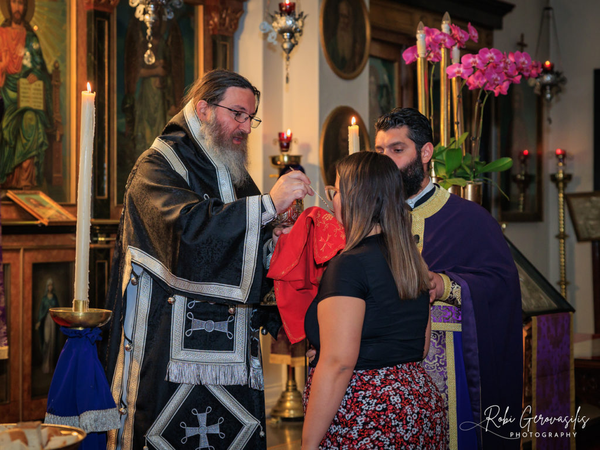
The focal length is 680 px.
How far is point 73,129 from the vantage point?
5.00 meters

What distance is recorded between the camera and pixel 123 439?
2.56 metres

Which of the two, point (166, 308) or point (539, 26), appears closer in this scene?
point (166, 308)

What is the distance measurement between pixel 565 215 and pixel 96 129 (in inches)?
255

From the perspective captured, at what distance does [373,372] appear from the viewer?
200 centimetres

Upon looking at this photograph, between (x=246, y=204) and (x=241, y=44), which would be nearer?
(x=246, y=204)

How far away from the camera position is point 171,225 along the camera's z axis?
2275mm

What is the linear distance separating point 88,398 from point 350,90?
189 inches

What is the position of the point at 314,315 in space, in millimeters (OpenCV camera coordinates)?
(45, 274, 2076)

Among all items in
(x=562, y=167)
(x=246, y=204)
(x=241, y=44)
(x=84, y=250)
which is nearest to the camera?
(x=84, y=250)

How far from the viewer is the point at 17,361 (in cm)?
461

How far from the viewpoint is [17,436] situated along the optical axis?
4.01 ft

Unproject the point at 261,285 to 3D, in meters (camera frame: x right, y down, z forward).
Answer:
(-0.13, 0.21, 2.35)

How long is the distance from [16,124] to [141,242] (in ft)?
9.08

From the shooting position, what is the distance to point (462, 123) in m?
3.79

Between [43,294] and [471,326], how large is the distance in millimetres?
3229

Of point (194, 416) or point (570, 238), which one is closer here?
point (194, 416)

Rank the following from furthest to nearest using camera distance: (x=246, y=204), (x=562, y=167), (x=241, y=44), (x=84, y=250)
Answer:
1. (x=562, y=167)
2. (x=241, y=44)
3. (x=246, y=204)
4. (x=84, y=250)

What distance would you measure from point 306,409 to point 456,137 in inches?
77.6

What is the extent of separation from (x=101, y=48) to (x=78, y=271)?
3.52 meters

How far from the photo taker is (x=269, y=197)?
227cm

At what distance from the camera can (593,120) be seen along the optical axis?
9000mm

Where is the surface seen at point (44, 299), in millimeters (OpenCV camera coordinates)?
(-1776, 519, 4758)
